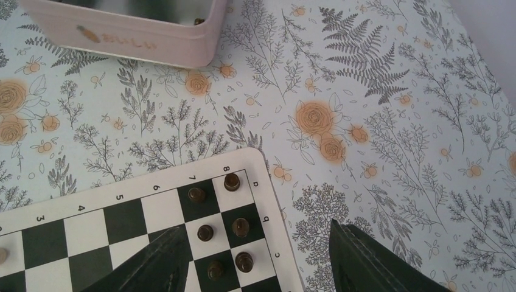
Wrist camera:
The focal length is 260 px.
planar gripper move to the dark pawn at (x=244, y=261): Left: 18mm / down: 119mm.
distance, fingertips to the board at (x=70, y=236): 246mm.
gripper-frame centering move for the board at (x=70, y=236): Left: 187mm / down: 114mm.
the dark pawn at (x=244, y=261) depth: 231mm.
